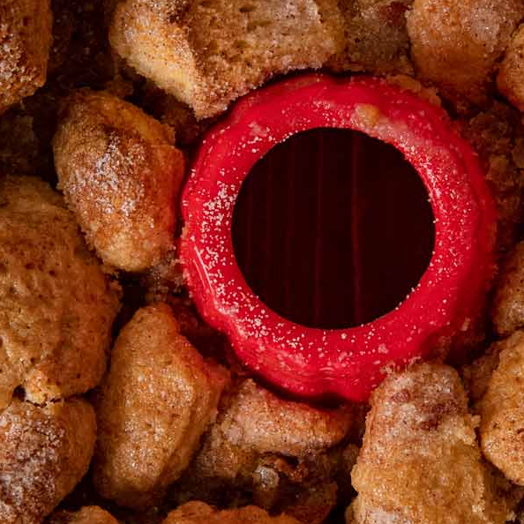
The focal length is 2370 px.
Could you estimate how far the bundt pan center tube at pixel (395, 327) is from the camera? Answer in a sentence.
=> Measured from the camera, the bundt pan center tube at pixel (395, 327) is 468 millimetres away.
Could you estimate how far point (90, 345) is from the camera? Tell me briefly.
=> Measured from the camera, point (90, 345) is 472 millimetres away.
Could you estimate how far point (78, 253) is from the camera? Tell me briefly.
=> Measured from the camera, point (78, 253) is 476 millimetres away.
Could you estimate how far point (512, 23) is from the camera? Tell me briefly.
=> Measured from the camera, point (512, 23) is 478 millimetres away.
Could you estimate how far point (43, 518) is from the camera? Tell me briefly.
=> Measured from the camera, point (43, 518) is 467 millimetres away.
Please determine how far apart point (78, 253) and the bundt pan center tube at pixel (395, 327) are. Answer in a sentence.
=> The Euclidean distance from point (78, 253) to the bundt pan center tube at pixel (395, 327) measures 65 millimetres.
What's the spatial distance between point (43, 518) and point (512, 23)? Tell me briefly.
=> The distance separating point (43, 518) and point (512, 23) is roughly 136 millimetres.
